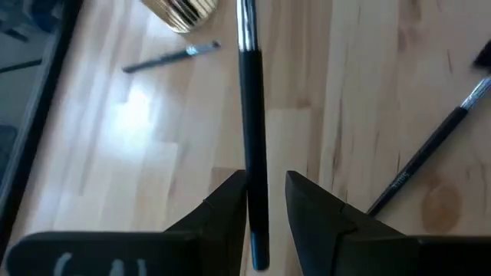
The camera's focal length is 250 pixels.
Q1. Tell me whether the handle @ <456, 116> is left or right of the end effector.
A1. right

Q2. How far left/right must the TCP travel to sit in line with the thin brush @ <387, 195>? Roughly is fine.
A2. 0.07 meters right

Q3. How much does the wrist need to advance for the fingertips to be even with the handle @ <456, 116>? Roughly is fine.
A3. 0.04 meters

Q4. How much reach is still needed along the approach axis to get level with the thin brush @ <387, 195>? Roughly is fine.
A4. 0.03 meters

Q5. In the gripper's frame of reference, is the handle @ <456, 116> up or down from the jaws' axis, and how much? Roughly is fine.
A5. 0.02 meters up

